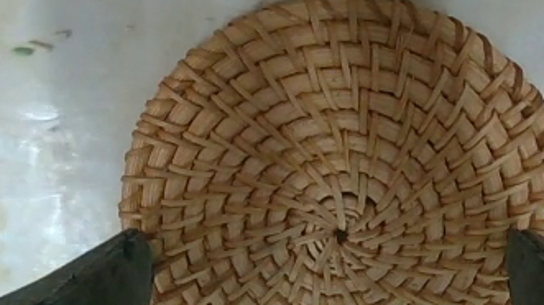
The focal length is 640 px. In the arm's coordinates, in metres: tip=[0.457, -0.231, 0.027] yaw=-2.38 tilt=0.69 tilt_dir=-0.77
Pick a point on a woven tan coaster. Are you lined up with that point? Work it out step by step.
Woven tan coaster: pixel (349, 205)
Where the gripper would land if it went straight down: (328, 247)
Error right in the picture: about 0.004 m
Error up in the picture: about 0.010 m
Picture right, in the arm's axes = (cos(yaw), sin(yaw)) = (cos(-2.38), sin(-2.38)) = (-0.724, -0.690)
Picture up, in the arm's axes = (-sin(yaw), cos(yaw)) = (0.690, -0.724)
Move = error right * picture right + error up * picture up = 0.004 * (-0.724, -0.690) + 0.010 * (0.690, -0.724) = (0.004, -0.010) m
Goal = tip + move = (0.457, -0.231) + (0.004, -0.010) = (0.461, -0.241) m
Distance to move = sqrt(0.004^2 + (-0.010)^2) = 0.011 m
Lined up (within 0.02 m)? 0.011 < 0.02, so yes
